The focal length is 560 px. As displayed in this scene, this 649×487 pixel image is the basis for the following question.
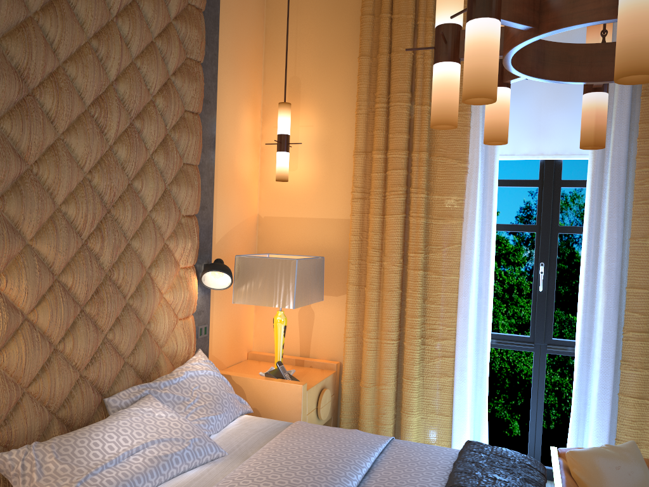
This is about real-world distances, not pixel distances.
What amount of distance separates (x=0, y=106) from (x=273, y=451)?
1.77m

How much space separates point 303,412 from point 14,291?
1.79 metres

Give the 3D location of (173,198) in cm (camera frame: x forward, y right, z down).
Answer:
(308, -83, -31)

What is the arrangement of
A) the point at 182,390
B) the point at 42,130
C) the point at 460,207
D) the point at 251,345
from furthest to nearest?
the point at 251,345, the point at 460,207, the point at 182,390, the point at 42,130

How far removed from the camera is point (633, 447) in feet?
8.23

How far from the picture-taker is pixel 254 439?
2853 millimetres

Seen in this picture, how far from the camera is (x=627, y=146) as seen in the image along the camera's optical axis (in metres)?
3.20

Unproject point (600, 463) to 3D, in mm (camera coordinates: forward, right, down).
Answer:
(2425, 1191, 900)

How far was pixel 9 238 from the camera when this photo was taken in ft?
6.86

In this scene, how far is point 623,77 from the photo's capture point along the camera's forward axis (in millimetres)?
1186

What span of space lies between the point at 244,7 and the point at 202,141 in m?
1.13

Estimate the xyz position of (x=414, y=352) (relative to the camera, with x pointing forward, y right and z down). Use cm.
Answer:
(356, 57, 62)

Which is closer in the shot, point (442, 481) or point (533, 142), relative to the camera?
point (442, 481)

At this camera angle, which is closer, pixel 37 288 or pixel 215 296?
pixel 37 288

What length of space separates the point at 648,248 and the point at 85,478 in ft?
9.93

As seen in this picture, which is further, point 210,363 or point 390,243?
point 390,243

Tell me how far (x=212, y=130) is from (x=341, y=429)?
191 centimetres

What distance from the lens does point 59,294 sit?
2.34 m

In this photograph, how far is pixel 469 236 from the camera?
348 centimetres

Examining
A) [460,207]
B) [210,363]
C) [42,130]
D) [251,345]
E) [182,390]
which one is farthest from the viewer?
[251,345]

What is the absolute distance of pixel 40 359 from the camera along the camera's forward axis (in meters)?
2.25

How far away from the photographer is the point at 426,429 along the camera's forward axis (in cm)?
363

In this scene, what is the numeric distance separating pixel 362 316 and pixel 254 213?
111cm
